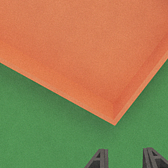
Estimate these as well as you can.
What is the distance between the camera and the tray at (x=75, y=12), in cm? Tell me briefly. Maybe 25.7 cm.
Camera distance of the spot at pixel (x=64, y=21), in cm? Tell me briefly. Estimated at 26.1 cm.
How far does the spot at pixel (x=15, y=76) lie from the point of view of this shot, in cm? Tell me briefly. Its depth is about 29.2 cm.
